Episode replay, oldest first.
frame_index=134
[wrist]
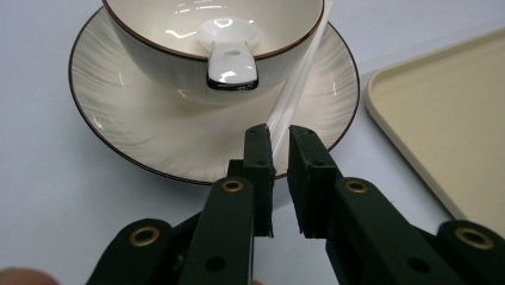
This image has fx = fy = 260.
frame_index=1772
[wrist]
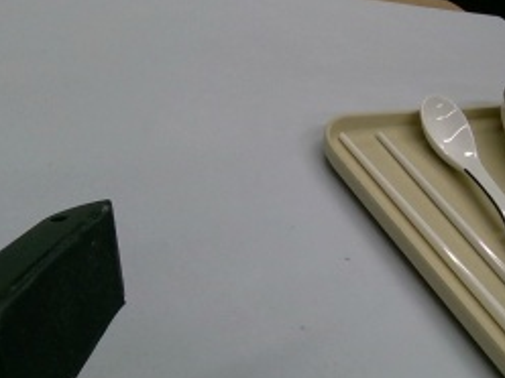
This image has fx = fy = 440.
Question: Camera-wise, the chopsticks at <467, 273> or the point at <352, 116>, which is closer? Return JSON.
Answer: {"result": "chopsticks at <467, 273>"}

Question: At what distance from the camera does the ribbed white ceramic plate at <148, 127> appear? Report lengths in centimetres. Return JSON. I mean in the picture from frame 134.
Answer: {"result_cm": 16.0}

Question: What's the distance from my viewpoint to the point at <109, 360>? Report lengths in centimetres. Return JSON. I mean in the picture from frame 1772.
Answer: {"result_cm": 14.0}

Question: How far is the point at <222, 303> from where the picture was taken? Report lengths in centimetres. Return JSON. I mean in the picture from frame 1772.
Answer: {"result_cm": 16.4}

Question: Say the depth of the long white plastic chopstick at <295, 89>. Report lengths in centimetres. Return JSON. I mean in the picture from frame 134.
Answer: {"result_cm": 15.9}

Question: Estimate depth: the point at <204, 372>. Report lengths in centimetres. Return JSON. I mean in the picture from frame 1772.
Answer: {"result_cm": 14.5}

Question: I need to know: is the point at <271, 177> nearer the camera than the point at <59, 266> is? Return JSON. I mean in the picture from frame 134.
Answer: {"result": true}

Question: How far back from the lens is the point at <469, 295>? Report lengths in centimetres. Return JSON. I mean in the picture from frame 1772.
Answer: {"result_cm": 19.8}

